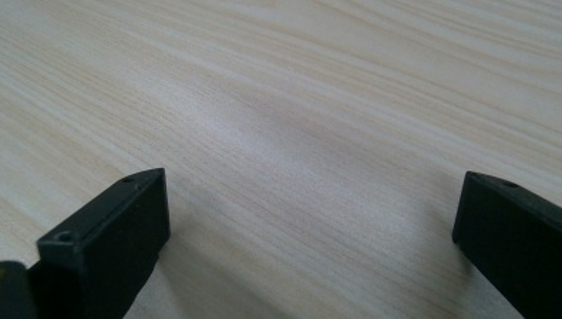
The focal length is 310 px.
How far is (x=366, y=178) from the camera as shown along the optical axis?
109 mm

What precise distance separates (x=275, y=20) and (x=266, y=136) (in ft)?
0.207

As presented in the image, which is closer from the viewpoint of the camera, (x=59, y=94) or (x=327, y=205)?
(x=327, y=205)

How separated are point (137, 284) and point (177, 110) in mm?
72

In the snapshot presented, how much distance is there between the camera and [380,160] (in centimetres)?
11.2

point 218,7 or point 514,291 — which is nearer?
point 514,291

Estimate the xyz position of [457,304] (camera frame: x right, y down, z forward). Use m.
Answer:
(0.052, 0.043, 0.091)

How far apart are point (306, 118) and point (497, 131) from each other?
73 millimetres

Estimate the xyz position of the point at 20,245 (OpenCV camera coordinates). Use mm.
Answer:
(-84, 28, 99)

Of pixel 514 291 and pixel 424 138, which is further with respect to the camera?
pixel 424 138

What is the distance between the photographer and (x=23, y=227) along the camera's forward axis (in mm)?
102

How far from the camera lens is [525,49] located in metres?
0.136

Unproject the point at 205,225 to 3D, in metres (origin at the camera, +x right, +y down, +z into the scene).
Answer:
(-0.025, 0.022, 0.102)

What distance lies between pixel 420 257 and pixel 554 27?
5.14 inches

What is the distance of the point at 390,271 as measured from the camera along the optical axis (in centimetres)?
9.5

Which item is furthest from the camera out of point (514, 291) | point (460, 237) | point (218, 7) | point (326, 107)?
point (218, 7)

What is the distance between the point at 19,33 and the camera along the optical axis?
0.466ft

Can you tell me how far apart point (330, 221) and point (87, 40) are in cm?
13.4

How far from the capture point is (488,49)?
0.136m

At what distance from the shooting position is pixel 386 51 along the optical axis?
5.35 inches

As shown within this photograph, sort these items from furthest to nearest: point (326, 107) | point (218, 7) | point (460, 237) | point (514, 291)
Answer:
1. point (218, 7)
2. point (326, 107)
3. point (460, 237)
4. point (514, 291)

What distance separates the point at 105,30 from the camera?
14.3 centimetres
